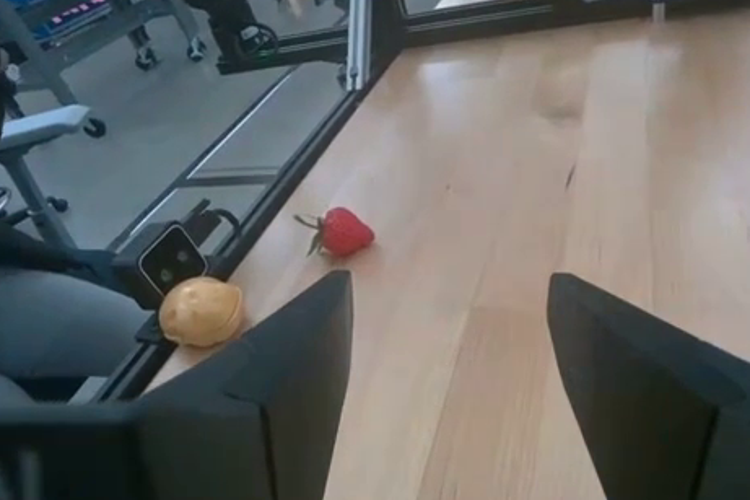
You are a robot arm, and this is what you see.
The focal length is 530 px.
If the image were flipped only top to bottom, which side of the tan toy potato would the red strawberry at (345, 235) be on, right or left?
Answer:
Right.
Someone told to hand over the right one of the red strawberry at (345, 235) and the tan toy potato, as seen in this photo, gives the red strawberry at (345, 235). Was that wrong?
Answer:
No.
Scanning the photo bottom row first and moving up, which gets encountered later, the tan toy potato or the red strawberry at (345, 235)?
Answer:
The red strawberry.
